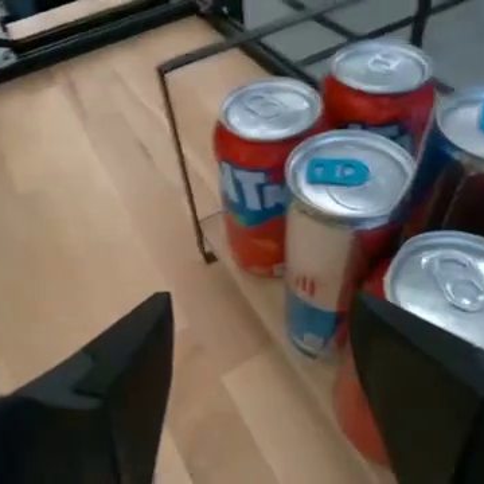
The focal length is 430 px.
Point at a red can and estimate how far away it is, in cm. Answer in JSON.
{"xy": [273, 108], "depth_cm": 22.6}
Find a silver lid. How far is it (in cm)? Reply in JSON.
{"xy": [461, 281], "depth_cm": 15.2}
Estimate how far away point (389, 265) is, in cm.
16.4
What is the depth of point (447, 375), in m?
0.066
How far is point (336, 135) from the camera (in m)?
0.188
